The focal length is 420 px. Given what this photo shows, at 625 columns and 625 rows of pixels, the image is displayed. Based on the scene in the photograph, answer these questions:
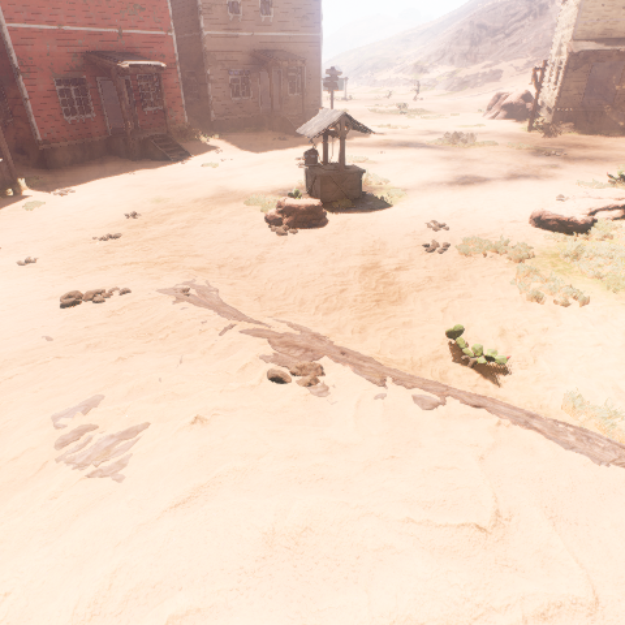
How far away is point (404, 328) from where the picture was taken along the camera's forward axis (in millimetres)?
6324

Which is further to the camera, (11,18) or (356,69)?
(356,69)

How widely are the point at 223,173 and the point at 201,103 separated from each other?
439 inches

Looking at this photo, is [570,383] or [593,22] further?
[593,22]

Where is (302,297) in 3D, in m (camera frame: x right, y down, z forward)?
(-0.19, -0.26, 7.19)

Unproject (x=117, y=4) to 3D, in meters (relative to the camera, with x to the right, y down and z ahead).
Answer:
(-8.33, -13.13, 17.21)

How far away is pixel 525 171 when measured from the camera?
15.1 m

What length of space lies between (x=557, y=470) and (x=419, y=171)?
15.2 meters

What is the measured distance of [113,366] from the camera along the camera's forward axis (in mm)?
2731

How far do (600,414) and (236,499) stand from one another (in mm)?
4739

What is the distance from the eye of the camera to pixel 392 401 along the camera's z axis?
189 cm

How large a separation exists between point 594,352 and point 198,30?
2371 centimetres

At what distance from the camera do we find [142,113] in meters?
19.5

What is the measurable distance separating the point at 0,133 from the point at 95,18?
23.7 ft

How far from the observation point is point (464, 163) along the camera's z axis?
1637 centimetres

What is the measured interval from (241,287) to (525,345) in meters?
4.59

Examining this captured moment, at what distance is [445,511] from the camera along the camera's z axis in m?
1.19

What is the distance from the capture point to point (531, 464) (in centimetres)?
146

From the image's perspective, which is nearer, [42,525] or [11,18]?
[42,525]

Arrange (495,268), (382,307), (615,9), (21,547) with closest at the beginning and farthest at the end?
(21,547) < (382,307) < (495,268) < (615,9)

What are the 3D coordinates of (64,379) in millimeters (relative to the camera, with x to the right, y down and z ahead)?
(-1658, 445, 2708)

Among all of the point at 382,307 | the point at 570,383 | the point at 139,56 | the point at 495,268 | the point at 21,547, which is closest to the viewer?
the point at 21,547

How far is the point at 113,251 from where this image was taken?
8.57 meters
